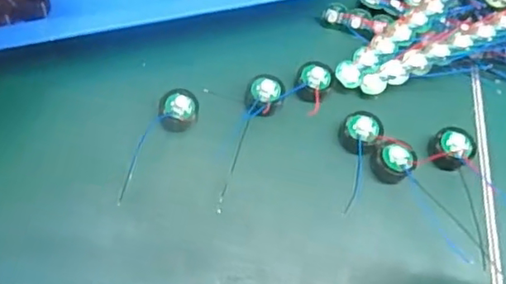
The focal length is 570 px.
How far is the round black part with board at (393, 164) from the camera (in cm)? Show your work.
Opposite edges: (370, 161), (417, 161)
Actual size ~ 2.5 cm
Size in the image = 417 - 370 = 47 px
Depth = focal length * actual size / size in the image = 570 * 2.5 / 47 = 30.3 cm
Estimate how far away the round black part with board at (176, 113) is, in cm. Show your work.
Opposite edges: (178, 88), (178, 132)
Actual size ~ 2.4 cm
Size in the image = 132 - 88 = 44 px
Depth = focal length * actual size / size in the image = 570 * 2.4 / 44 = 31.1 cm
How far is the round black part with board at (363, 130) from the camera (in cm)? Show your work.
Opposite edges: (338, 132), (383, 132)
Actual size ~ 2.5 cm
Size in the image = 383 - 338 = 45 px
Depth = focal length * actual size / size in the image = 570 * 2.5 / 45 = 31.7 cm
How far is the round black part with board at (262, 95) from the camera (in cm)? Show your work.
Opposite edges: (264, 74), (264, 117)
Actual size ~ 2.4 cm
Size in the image = 117 - 74 = 43 px
Depth = focal length * actual size / size in the image = 570 * 2.4 / 43 = 31.8 cm
